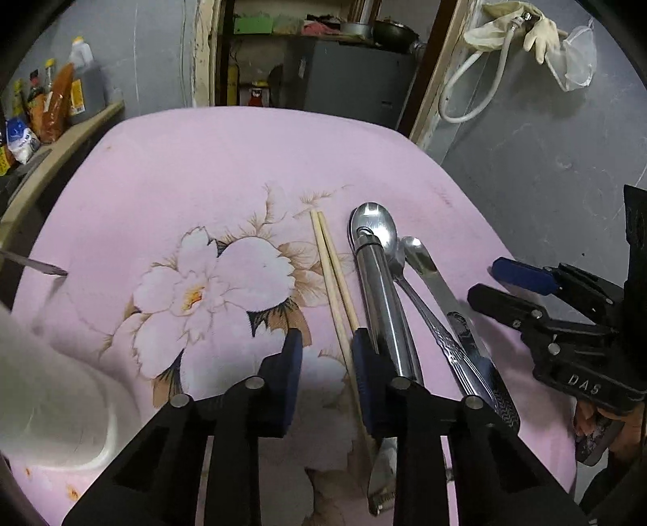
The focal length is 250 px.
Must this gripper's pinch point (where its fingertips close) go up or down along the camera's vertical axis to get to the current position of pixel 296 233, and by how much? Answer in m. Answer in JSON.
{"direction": "up", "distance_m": 0.061}

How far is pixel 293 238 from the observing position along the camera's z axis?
161mm

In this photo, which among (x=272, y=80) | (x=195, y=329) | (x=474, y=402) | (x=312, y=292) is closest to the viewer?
(x=474, y=402)

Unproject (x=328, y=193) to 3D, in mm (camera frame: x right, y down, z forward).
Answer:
(3, -65, 196)

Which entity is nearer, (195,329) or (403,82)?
(195,329)

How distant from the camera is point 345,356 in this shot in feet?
0.405

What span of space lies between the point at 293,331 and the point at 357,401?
4.8cm

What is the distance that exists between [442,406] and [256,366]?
0.083 metres

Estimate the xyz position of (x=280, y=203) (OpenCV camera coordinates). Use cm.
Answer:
(-3.3, -5.2, 17.7)

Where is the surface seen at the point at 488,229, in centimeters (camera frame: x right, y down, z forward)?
(17.2, -4.6, 21.7)

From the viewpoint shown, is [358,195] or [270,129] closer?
[358,195]

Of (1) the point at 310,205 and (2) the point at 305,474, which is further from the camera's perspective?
(1) the point at 310,205

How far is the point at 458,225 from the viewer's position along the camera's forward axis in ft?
0.681

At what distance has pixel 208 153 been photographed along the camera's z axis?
200 millimetres

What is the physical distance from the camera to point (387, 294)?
0.137 meters

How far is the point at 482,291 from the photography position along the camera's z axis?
13.3 centimetres

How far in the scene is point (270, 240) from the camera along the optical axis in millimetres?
156

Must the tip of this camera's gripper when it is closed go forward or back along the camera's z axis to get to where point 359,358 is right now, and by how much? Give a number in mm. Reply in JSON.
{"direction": "back", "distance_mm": 34}

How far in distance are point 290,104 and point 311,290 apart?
1.227 meters

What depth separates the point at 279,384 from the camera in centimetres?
8.0

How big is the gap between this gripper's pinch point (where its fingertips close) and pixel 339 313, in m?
0.017

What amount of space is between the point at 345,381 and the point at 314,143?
0.234 meters

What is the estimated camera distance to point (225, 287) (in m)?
0.130

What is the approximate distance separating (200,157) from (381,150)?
20.4cm

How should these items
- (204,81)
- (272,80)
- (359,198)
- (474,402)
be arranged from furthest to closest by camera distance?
(272,80)
(204,81)
(359,198)
(474,402)

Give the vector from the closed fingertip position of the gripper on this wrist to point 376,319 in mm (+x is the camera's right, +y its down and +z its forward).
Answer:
(28, -9, 1)

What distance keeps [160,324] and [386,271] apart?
13.4cm
